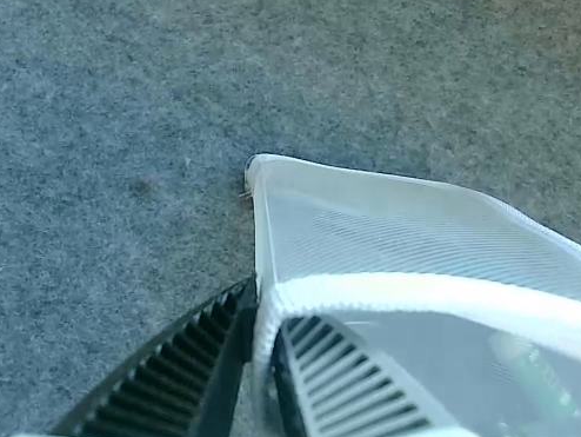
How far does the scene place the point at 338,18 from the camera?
357mm

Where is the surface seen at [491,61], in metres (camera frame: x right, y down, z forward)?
(0.135, -0.106, 0.365)

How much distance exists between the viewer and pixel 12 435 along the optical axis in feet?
0.780

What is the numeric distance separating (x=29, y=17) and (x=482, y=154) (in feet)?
0.950

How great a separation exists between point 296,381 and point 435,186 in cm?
24.0

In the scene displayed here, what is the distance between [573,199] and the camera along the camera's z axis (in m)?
0.337

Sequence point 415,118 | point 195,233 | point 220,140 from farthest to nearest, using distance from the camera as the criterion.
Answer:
point 415,118 → point 220,140 → point 195,233

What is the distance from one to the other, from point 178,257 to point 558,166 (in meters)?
0.244

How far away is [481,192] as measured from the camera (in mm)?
326

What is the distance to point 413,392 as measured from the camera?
0.094m

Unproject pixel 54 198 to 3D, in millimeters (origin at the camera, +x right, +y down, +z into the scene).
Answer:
(-126, -11, 281)

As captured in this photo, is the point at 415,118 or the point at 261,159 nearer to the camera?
the point at 261,159

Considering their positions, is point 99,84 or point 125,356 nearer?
point 125,356

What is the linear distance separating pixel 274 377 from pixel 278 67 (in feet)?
0.828

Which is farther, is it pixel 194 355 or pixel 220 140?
pixel 220 140

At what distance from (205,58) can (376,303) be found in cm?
25.3

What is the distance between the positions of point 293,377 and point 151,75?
0.854 ft

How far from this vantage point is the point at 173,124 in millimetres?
309

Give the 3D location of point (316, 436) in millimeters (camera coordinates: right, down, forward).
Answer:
(4, 35, 86)

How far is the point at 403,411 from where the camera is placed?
9.0 cm

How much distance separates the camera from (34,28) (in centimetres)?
31.5

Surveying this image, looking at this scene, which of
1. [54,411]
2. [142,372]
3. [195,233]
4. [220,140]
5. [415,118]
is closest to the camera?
[142,372]

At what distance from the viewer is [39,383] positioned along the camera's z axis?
0.815 feet
